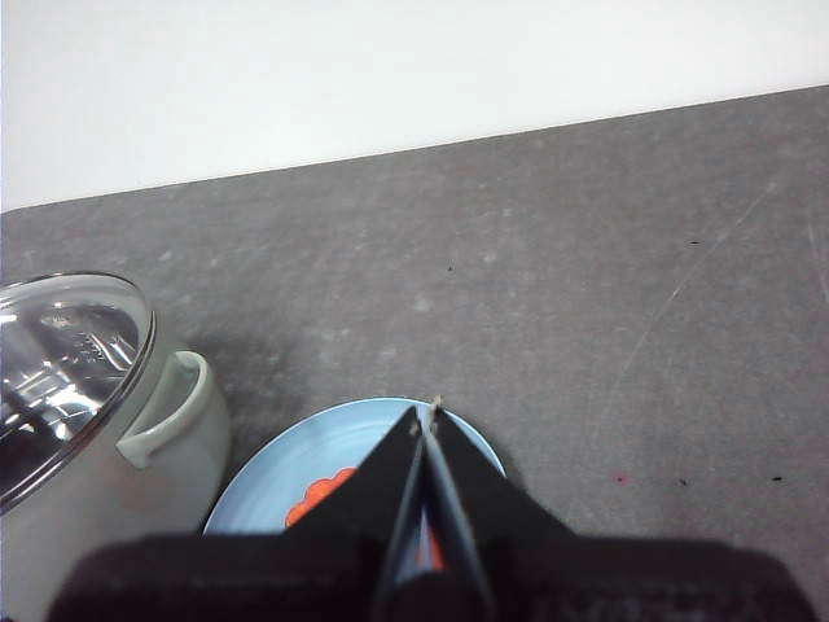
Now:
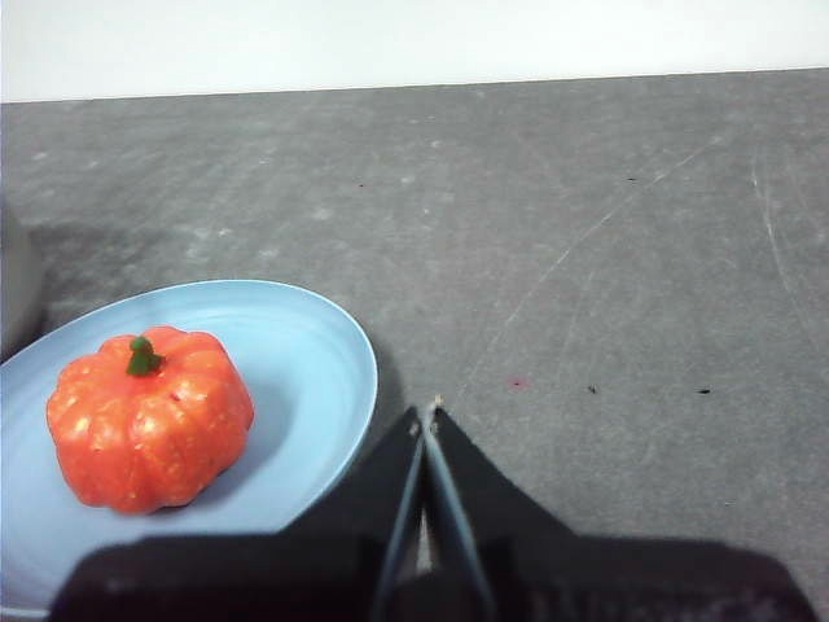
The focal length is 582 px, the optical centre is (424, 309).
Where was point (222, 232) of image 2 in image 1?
[344, 332]
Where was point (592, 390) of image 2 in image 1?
[683, 483]
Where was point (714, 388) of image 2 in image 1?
[785, 474]
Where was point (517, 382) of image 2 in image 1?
[620, 478]
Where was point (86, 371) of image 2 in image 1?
hidden
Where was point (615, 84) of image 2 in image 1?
[668, 119]
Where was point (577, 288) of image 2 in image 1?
[658, 375]
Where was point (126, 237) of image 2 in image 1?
[267, 344]
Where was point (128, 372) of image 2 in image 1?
hidden
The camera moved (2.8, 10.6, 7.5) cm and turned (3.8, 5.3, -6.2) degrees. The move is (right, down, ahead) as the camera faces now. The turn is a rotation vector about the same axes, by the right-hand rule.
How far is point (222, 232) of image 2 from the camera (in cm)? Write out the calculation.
Match in image 1: (344, 332)
Lens distortion: small
Without the rotation = (344, 332) rotated by (-3.8, -5.3, 6.2) degrees = (284, 360)
Disparity in y = 360 - 232 = 128 px
Pixels from centre = 360 - 309 = 51 px
Depth = (focal length * move down - pixels from centre * move ahead) / disparity = (582 * 10.6 - 51 * 7.5) / 128 = (6169.2 - 382.5) / 128 = 5786.7 / 128 = 45.2 cm
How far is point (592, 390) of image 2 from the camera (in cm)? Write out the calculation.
Match in image 1: (683, 483)
Lens distortion: small
Without the rotation = (683, 483) rotated by (-3.8, -5.3, 6.2) degrees = (604, 543)
Disparity in y = 543 - 390 = 153 px
Pixels from centre = 543 - 309 = 234 px
Depth = (focal length * move down - pixels from centre * move ahead) / disparity = (582 * 10.6 - 234 * 7.5) / 153 = (6169.2 - 1755) / 153 = 4414.2 / 153 = 28.9 cm
